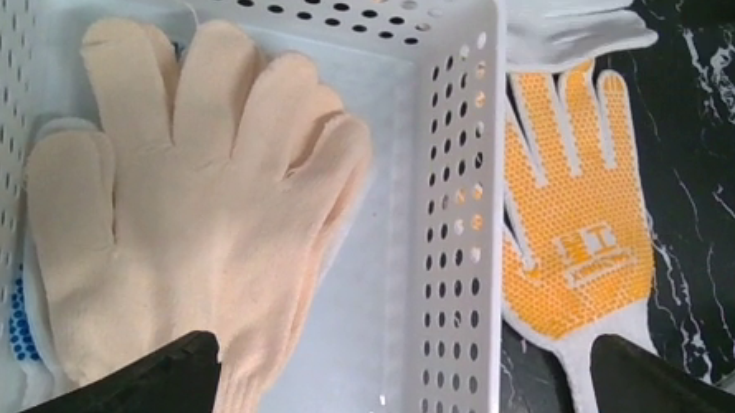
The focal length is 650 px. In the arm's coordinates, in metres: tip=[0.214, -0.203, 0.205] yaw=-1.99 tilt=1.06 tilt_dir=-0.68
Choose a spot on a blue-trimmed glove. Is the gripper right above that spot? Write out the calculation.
Blue-trimmed glove: at (20, 324)
Going straight down, the gripper lands at: (258, 350)
Error right in the image ≈ -0.098 m
Error up in the image ≈ 0.010 m
Image right, in the arm's axes = (cos(yaw), sin(yaw)) = (cos(-1.99), sin(-1.99)) = (-0.407, -0.913)
Image up, in the arm's axes = (-sin(yaw), cos(yaw)) = (0.913, -0.407)
Move = error right × image right + error up × image up = -0.098 × (-0.407, -0.913) + 0.010 × (0.913, -0.407) = (0.049, 0.085) m
Goal = tip + move = (0.214, -0.203) + (0.049, 0.085) = (0.263, -0.118) m
Distance to move = √(0.049² + 0.085²) = 0.098 m
Lined up (within 0.02 m)? 0.098 ≥ 0.02, so no
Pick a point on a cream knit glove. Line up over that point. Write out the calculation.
Cream knit glove: at (205, 194)
Going straight down, the gripper lands at: (258, 350)
Error right in the image ≈ -0.026 m
Error up in the image ≈ 0.069 m
Image right, in the arm's axes = (cos(yaw), sin(yaw)) = (cos(-1.99), sin(-1.99)) = (-0.407, -0.913)
Image up, in the arm's axes = (-sin(yaw), cos(yaw)) = (0.913, -0.407)
Move = error right × image right + error up × image up = -0.026 × (-0.407, -0.913) + 0.069 × (0.913, -0.407) = (0.074, -0.004) m
Goal = tip + move = (0.214, -0.203) + (0.074, -0.004) = (0.288, -0.207) m
Distance to move = √(0.074² + (-0.004)²) = 0.074 m
Already lined up (within 0.02 m)? 0.074 ≥ 0.02, so no
